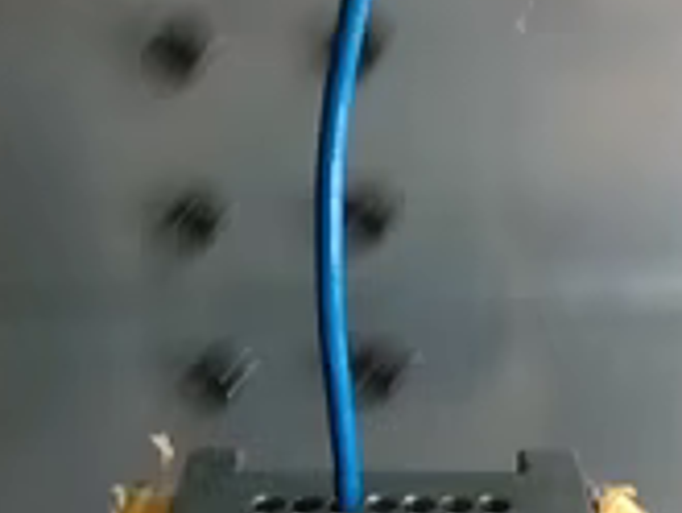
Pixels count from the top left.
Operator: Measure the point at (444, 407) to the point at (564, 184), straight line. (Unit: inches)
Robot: 1.8
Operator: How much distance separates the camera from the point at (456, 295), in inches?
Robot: 8.9
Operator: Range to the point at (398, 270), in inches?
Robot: 8.8
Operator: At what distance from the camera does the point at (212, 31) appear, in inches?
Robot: 8.6
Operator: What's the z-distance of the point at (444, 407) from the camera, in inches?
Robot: 9.0
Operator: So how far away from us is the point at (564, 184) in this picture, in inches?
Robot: 8.7
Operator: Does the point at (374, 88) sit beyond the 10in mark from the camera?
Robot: no
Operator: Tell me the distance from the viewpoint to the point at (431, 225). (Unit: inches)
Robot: 8.8
